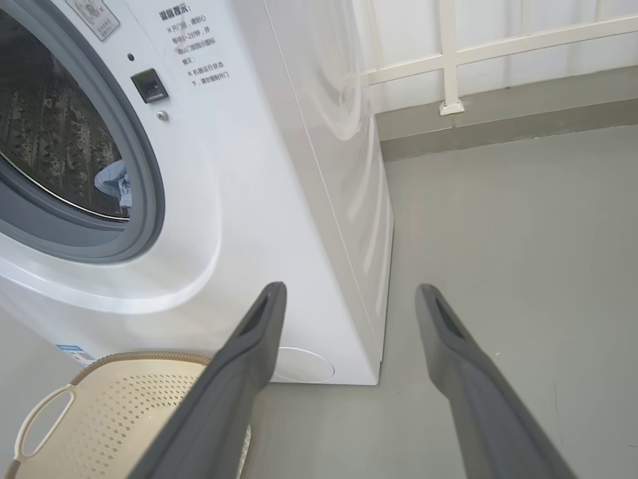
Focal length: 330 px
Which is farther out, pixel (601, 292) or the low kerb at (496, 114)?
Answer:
the low kerb at (496, 114)
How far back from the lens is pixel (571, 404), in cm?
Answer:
38.1 cm
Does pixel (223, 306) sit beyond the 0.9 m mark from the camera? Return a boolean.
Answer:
false
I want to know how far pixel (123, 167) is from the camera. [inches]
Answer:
17.1 in
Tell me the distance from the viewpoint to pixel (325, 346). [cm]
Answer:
41.7 cm
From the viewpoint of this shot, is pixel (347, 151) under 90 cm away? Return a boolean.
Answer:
true
